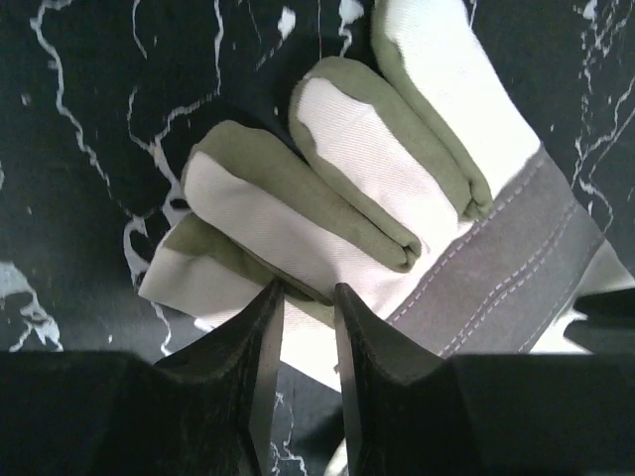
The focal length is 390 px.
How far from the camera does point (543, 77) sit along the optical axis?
0.496ft

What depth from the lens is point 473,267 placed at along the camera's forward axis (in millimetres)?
164

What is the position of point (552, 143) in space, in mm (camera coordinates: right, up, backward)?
(104, 42, -165)

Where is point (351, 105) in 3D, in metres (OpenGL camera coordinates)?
(0.013, 0.042, -0.121)

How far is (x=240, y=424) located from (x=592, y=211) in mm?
199

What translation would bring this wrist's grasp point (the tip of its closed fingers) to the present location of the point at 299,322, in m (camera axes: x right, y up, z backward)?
(-0.004, -0.014, -0.005)

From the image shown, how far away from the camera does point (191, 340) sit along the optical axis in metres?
0.151

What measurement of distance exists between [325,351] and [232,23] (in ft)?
0.412

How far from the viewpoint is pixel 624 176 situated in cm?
18.5

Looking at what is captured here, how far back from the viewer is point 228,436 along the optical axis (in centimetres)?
6.1

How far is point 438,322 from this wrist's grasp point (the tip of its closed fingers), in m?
0.062

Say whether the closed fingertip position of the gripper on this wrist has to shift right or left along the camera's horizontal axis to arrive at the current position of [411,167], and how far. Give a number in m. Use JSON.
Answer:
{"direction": "right", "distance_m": 0.035}

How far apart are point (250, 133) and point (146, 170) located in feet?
0.115

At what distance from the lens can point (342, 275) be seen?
0.147 metres

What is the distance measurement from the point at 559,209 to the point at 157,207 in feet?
0.527

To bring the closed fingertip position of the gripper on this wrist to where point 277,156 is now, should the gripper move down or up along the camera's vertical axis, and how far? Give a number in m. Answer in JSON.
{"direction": "up", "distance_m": 0.046}

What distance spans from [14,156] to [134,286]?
5.3cm

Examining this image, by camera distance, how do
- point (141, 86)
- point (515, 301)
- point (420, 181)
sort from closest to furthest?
point (141, 86), point (420, 181), point (515, 301)

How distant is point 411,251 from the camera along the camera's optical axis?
15.1 centimetres

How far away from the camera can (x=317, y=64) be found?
0.122 meters

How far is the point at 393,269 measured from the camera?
0.497 feet

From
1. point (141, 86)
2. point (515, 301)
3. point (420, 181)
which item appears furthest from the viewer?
point (515, 301)

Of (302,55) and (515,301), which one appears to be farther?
(515,301)

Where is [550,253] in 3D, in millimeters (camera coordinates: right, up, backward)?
(106, -5, -171)

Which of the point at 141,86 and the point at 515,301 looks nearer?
the point at 141,86
